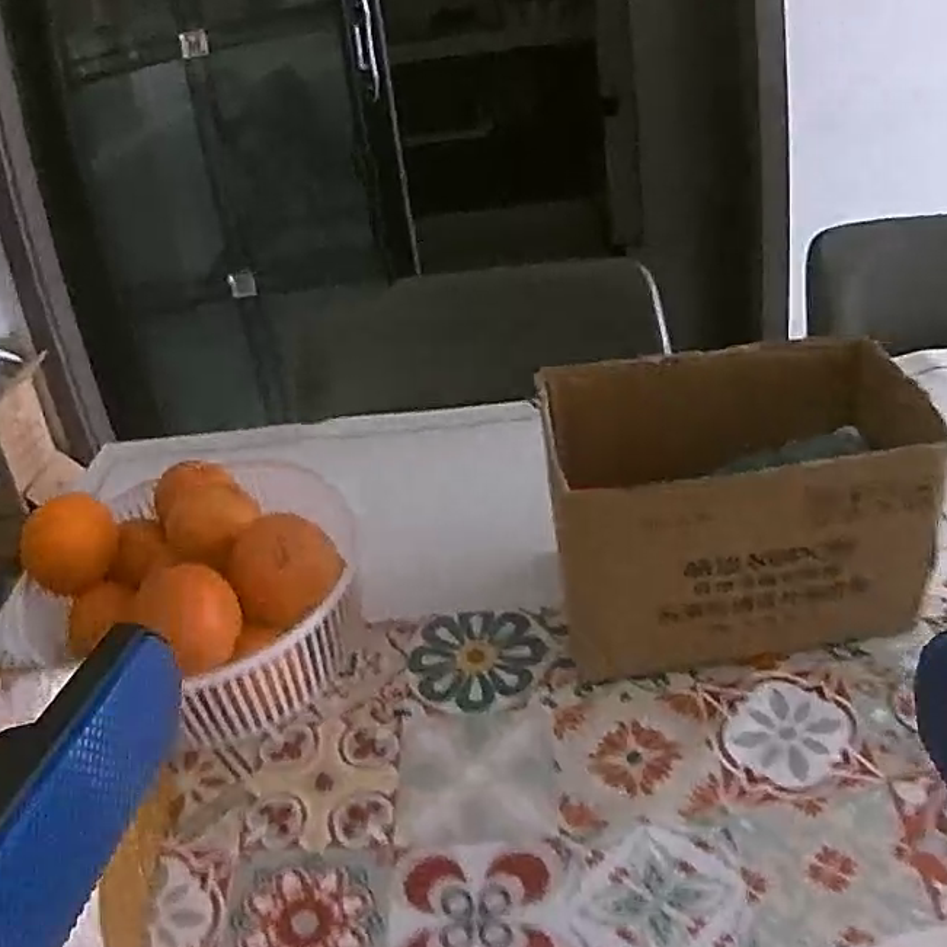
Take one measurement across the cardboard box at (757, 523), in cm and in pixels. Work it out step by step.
Real size ≈ 20.7 cm
Opposite edges: (737, 349), (773, 652)
Size in pixels = √((773 − 737)² + (652 − 349)²) = 305 px
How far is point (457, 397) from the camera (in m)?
0.890
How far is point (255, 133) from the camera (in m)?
1.654
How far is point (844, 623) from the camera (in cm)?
53.7
